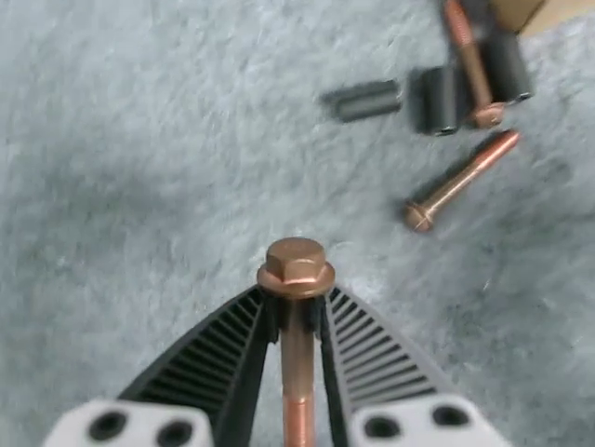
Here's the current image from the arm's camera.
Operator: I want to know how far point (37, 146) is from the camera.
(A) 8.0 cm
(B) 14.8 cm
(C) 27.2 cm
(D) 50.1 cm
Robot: C
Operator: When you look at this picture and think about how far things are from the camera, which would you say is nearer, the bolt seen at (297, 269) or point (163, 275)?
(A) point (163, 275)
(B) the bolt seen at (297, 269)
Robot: B
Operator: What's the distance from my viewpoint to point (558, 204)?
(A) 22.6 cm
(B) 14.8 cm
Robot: A
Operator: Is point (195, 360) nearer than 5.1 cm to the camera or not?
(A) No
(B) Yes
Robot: A
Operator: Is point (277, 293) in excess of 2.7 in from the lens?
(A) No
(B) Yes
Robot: B
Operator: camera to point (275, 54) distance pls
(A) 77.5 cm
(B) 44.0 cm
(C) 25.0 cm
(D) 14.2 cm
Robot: C
